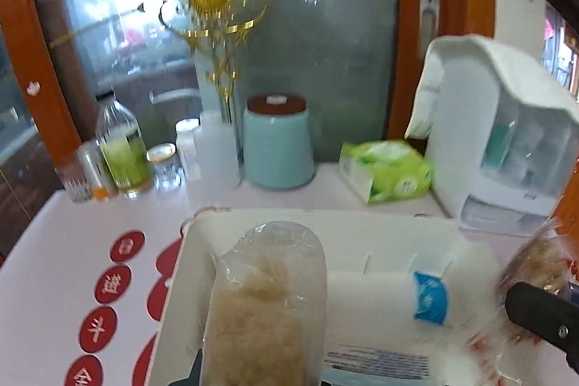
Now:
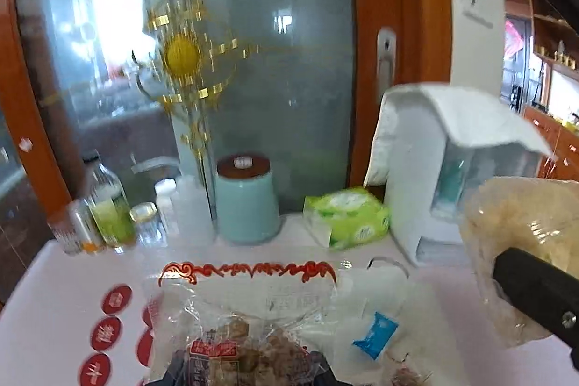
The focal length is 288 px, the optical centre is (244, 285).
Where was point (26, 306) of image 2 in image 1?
[28, 258]
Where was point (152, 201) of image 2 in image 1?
[172, 141]
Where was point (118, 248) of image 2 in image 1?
[132, 193]
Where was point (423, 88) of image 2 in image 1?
[474, 38]
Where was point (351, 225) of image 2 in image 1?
[393, 176]
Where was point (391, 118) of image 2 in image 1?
[437, 70]
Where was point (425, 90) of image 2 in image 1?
[476, 39]
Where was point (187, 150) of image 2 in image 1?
[212, 89]
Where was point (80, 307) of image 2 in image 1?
[86, 256]
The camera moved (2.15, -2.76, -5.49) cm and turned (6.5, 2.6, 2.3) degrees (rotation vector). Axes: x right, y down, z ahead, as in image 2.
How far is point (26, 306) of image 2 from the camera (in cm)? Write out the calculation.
In image 1: (28, 258)
Lens distortion: too large to triangulate
Depth: about 45.0 cm
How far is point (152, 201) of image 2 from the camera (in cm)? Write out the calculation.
In image 1: (172, 141)
Lens distortion: too large to triangulate
Depth: about 52.3 cm
